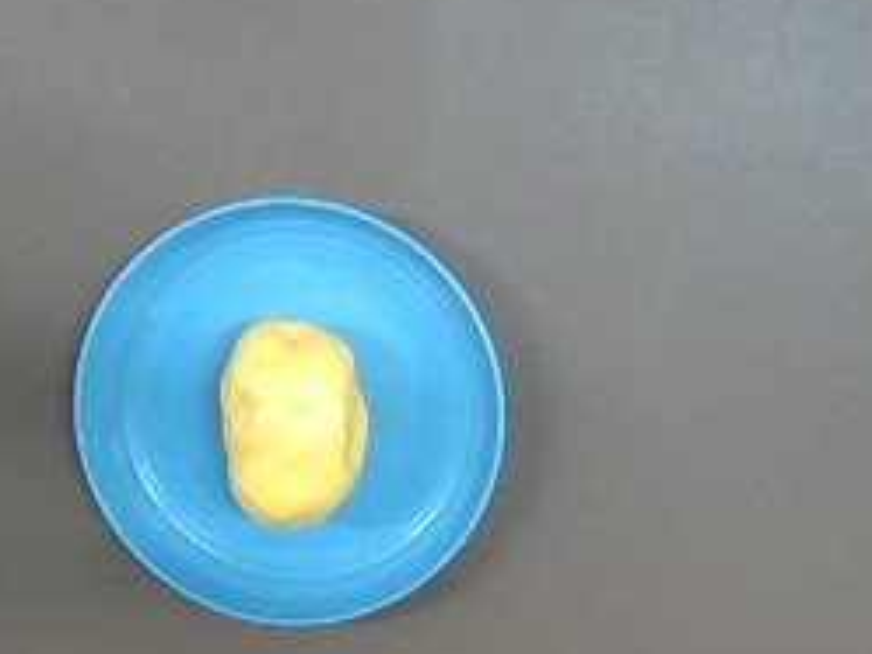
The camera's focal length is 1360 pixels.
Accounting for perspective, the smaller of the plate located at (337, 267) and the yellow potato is the yellow potato.
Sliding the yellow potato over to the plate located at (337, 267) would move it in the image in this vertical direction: up.
